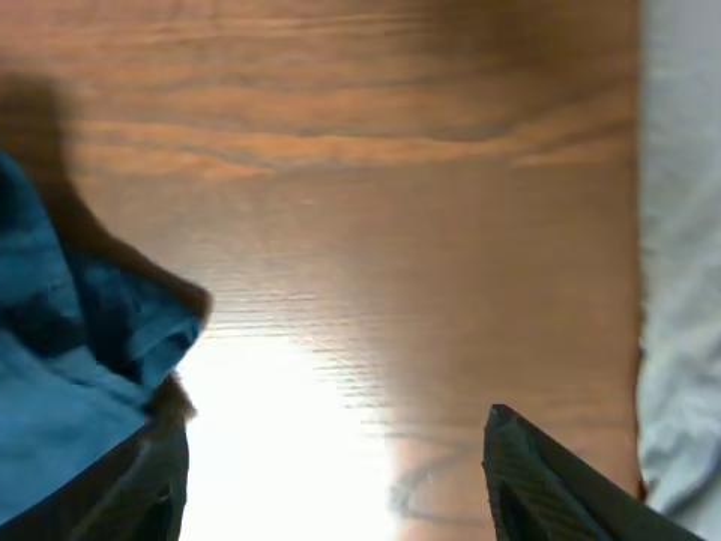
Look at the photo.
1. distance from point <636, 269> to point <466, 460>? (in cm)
16cm
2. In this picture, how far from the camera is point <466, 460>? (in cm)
32cm
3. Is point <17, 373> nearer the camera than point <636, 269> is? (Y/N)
Y
